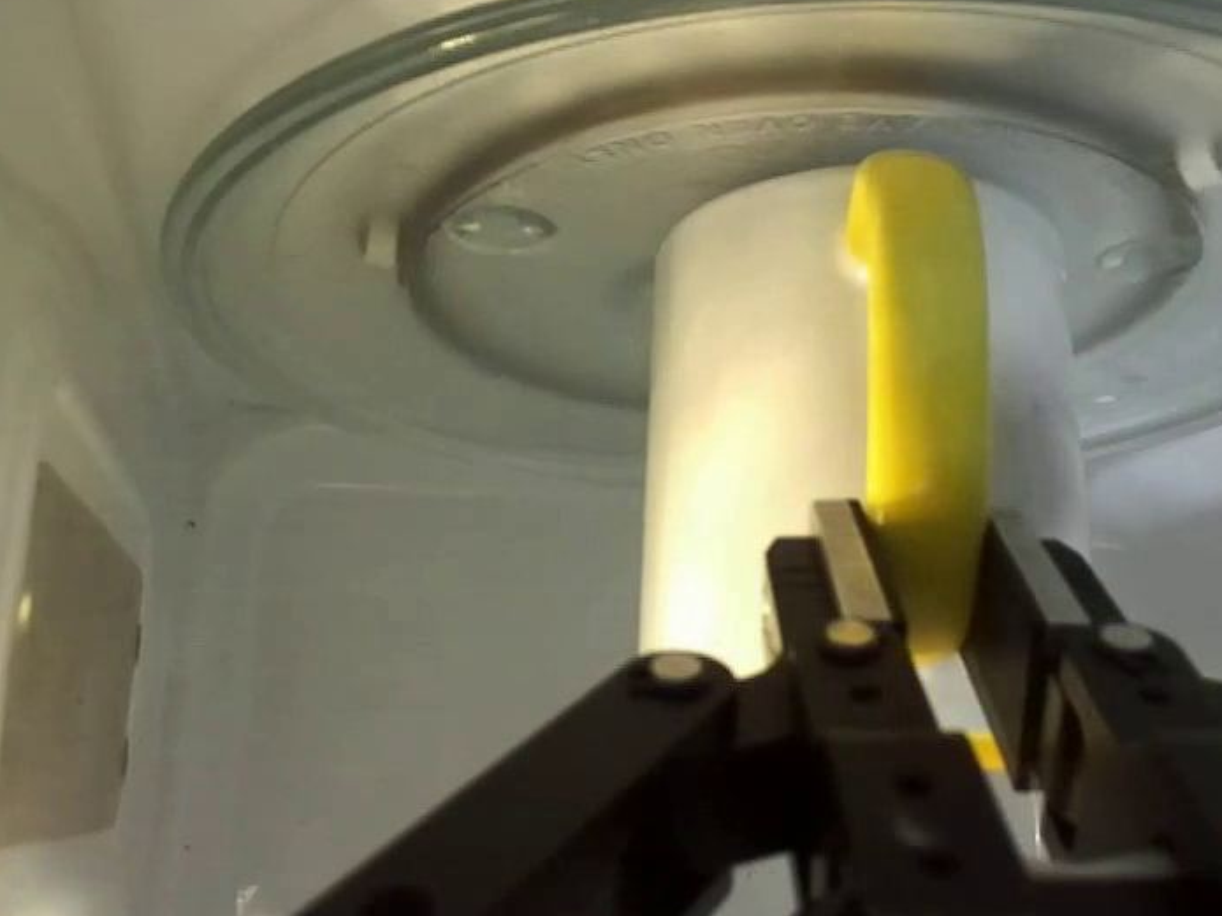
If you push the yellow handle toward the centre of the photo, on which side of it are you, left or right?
Right.
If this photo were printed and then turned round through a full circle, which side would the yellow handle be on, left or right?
Right.
